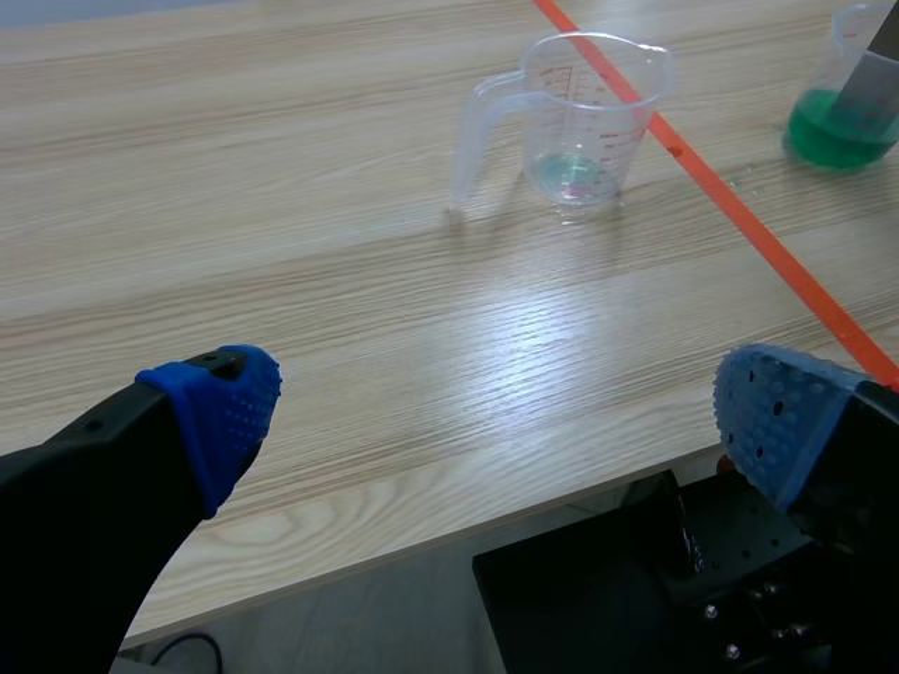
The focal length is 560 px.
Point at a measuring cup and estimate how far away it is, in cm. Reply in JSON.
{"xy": [585, 127], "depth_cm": 33.2}
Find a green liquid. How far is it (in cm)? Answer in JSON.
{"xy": [825, 136], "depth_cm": 40.9}
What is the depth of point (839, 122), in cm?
39.8
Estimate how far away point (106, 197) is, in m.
0.393
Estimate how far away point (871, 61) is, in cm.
35.9
